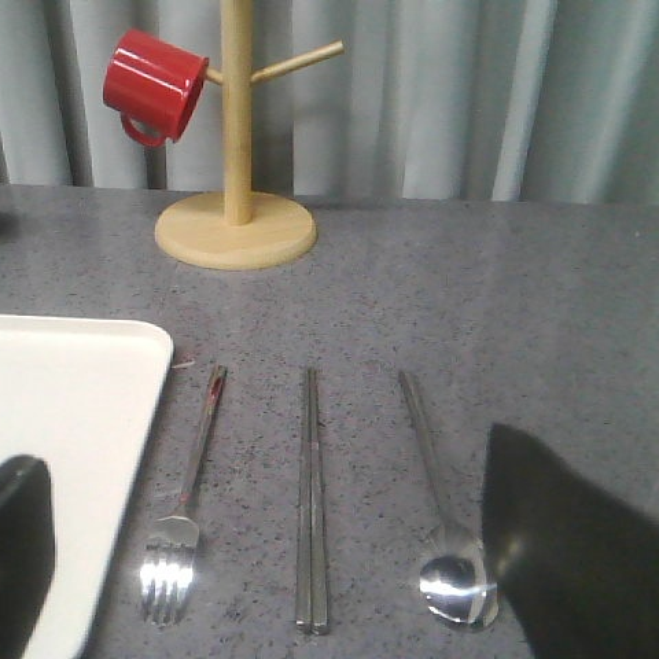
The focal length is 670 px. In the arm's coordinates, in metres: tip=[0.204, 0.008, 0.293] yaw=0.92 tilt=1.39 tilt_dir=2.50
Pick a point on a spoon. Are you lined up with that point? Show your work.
Spoon: pixel (456, 588)
Going straight down, the gripper lands: below the picture
Gap right in the picture ≈ 0.077 m
Gap up in the picture ≈ 0.122 m
Picture right, in the arm's axes = (cos(yaw), sin(yaw)) = (cos(0.92), sin(0.92)) = (0.606, 0.796)
Picture up, in the arm's axes = (-sin(yaw), cos(yaw)) = (-0.796, 0.606)
Move = gap right × picture right + gap up × picture up = 0.077 × (0.606, 0.796) + 0.122 × (-0.796, 0.606) = (-0.050, 0.135) m
New position = tip + move = (0.204, 0.008) + (-0.050, 0.135) = (0.154, 0.143) m
Distance to move = √((-0.050)² + 0.135²) = 0.144 m
Lined up (within 0.02 m)? 0.144 ≥ 0.02, so no
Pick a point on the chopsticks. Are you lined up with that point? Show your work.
Chopsticks: pixel (312, 507)
Going straight down, the gripper lands: below the picture
Gap right in the picture ≈ 0.014 m
Gap up in the picture ≈ 0.167 m
Picture right, in the arm's axes = (cos(yaw), sin(yaw)) = (cos(0.92), sin(0.92)) = (0.606, 0.796)
Picture up, in the arm's axes = (-sin(yaw), cos(yaw)) = (-0.796, 0.606)
Move = gap right × picture right + gap up × picture up = 0.014 × (0.606, 0.796) + 0.167 × (-0.796, 0.606) = (-0.124, 0.112) m
New position = tip + move = (0.204, 0.008) + (-0.124, 0.112) = (0.080, 0.120) m
Distance to move = √((-0.124)² + 0.112²) = 0.167 m
Lined up (within 0.02 m)? 0.167 ≥ 0.02, so no
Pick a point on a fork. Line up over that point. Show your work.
Fork: pixel (198, 455)
Going straight down, the gripper lands: below the picture
Gap right in the picture ≈ -0.048 m
Gap up in the picture ≈ 0.203 m
Picture right, in the arm's axes = (cos(yaw), sin(yaw)) = (cos(0.92), sin(0.92)) = (0.606, 0.796)
Picture up, in the arm's axes = (-sin(yaw), cos(yaw)) = (-0.796, 0.606)
Move = gap right × picture right + gap up × picture up = -0.048 × (0.606, 0.796) + 0.203 × (-0.796, 0.606) = (-0.191, 0.085) m
New position = tip + move = (0.204, 0.008) + (-0.191, 0.085) = (0.013, 0.093) m
Distance to move = √((-0.191)² + 0.085²) = 0.209 m
Lined up to begin with (within 0.02 m)? 0.209 ≥ 0.02, so no
